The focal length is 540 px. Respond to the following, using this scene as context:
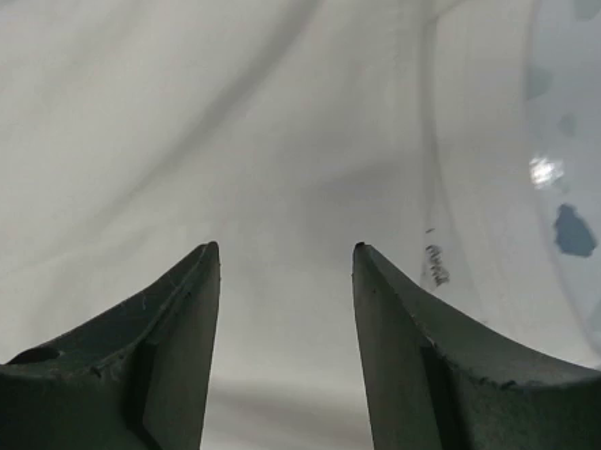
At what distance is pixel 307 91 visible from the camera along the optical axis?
18.4 cm

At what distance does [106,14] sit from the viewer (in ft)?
0.60

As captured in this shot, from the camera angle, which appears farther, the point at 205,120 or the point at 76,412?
the point at 205,120

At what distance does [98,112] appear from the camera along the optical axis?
0.640ft

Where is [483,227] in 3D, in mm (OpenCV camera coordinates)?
(66, 1, 194)

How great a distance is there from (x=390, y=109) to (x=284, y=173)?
0.04 meters

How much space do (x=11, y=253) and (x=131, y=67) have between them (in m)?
0.10

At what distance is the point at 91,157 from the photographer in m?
0.20

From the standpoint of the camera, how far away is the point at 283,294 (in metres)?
0.21

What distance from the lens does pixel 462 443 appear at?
0.195 feet

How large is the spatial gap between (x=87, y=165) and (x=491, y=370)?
6.99 inches

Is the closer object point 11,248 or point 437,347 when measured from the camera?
point 437,347

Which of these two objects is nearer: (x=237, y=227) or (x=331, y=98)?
(x=331, y=98)

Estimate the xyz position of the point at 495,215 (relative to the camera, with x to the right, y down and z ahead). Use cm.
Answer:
(7.0, -0.4, 19.2)

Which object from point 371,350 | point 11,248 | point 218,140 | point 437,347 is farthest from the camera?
point 11,248

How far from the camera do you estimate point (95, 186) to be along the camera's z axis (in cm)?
20.6

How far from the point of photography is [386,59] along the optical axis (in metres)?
0.18

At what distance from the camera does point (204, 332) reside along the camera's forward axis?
0.402 ft

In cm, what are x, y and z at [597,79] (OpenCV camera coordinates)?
(9.7, -4.7, 17.2)

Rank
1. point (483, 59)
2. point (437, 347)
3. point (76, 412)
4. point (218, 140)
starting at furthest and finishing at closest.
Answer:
point (218, 140) > point (483, 59) > point (437, 347) > point (76, 412)

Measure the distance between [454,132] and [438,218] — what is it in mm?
32

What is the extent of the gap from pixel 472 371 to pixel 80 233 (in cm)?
18.6

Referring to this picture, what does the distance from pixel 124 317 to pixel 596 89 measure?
162mm
